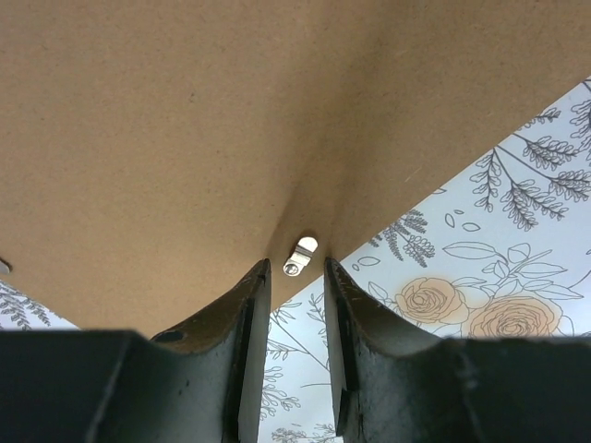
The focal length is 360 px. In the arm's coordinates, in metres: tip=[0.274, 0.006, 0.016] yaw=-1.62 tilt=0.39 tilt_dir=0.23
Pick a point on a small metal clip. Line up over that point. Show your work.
Small metal clip: at (307, 245)
Where the gripper would land: (297, 264)
Gap right in the image: about 0.005 m
Gap up in the image: about 0.010 m
Image right, in the arm's axes = (cos(yaw), sin(yaw)) = (cos(-1.62), sin(-1.62)) = (-0.049, -0.999)
Image up, in the arm's axes = (-sin(yaw), cos(yaw)) = (0.999, -0.049)
Move = gap right * image right + gap up * image up = 0.005 * (-0.049, -0.999) + 0.010 * (0.999, -0.049) = (0.010, -0.005) m
Goal = tip + move = (0.274, 0.006) + (0.010, -0.005) = (0.284, 0.001) m
Distance to move = sqrt(0.010^2 + (-0.005)^2) = 0.011 m
Lined up already (within 0.02 m)? 0.011 < 0.02, so yes
